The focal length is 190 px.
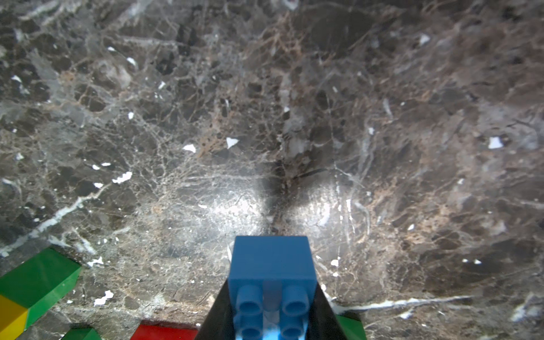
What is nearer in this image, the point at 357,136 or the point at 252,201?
the point at 357,136

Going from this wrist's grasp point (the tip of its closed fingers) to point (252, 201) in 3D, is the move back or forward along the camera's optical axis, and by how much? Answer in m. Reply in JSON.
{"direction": "forward", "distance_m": 0.038}

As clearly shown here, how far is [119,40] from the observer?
107 millimetres

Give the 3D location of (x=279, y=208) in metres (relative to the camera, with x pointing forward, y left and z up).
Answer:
(0.133, -0.007, -0.022)

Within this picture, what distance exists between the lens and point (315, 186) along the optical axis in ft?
0.410

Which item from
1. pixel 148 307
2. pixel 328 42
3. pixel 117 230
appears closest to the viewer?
pixel 328 42

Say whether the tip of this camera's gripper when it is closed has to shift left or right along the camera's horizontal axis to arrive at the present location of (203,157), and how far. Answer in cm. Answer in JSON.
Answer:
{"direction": "left", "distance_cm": 4.4}

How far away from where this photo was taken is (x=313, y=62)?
10.1cm

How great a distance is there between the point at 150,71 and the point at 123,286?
0.180m

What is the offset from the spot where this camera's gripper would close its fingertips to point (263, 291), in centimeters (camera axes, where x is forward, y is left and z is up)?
(-2.2, 0.3, 0.9)

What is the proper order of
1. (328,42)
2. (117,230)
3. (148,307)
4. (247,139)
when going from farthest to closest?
(148,307)
(117,230)
(247,139)
(328,42)

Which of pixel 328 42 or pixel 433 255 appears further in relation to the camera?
pixel 433 255

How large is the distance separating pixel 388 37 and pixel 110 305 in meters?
0.299

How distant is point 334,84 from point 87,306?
0.293 metres

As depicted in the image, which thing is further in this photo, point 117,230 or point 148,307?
point 148,307

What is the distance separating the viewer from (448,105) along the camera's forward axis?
0.102 m

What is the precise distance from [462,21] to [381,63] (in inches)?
1.44

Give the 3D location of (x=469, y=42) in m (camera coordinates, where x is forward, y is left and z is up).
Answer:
(0.092, -0.096, 0.060)

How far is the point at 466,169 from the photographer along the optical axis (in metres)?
0.112

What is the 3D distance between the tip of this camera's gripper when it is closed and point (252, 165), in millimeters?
64

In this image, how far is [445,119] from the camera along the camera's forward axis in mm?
104

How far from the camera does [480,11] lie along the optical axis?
0.288ft

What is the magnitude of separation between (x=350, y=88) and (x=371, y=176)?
0.051m

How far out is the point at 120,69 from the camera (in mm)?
112

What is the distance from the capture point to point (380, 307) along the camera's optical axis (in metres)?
0.155

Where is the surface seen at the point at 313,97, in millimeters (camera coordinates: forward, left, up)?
(107, -25, 40)

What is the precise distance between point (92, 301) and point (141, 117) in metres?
0.191
